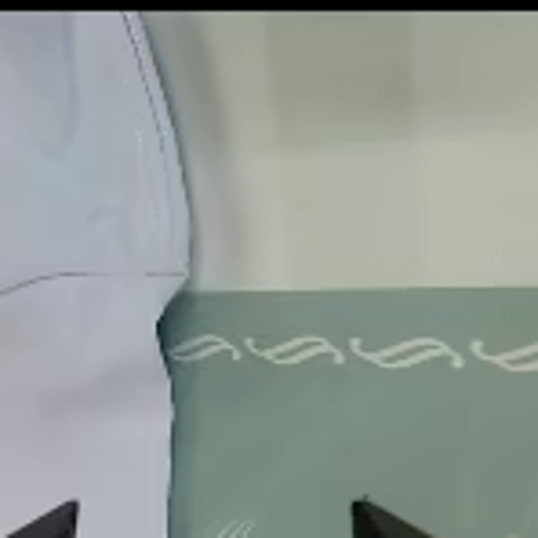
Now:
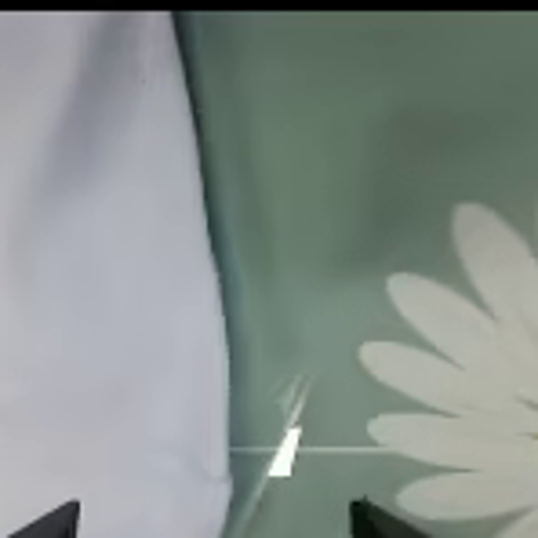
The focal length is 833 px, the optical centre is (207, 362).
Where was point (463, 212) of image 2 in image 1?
out of view
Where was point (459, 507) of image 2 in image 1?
out of view
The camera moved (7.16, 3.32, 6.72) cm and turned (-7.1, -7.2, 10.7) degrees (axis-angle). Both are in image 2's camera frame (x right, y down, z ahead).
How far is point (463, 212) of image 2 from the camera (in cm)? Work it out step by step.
Same point in image 1: out of view, so can't triangulate
Depth ≈ 17.0 cm
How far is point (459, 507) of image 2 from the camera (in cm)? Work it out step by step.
Same point in image 1: out of view, so can't triangulate
Depth ≈ 20.8 cm
